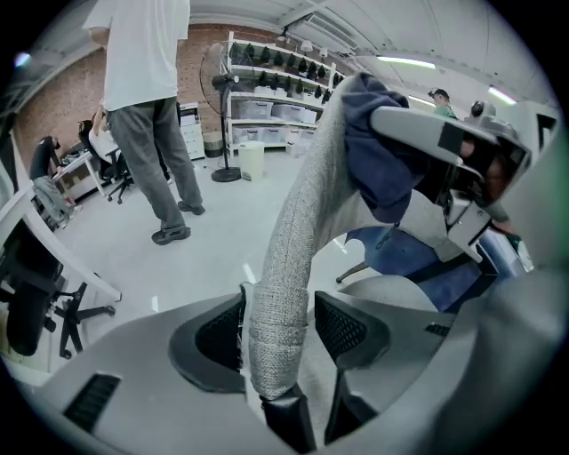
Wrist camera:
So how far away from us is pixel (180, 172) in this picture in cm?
73.1

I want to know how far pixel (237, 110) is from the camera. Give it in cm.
170.7

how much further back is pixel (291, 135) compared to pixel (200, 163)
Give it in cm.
51.5

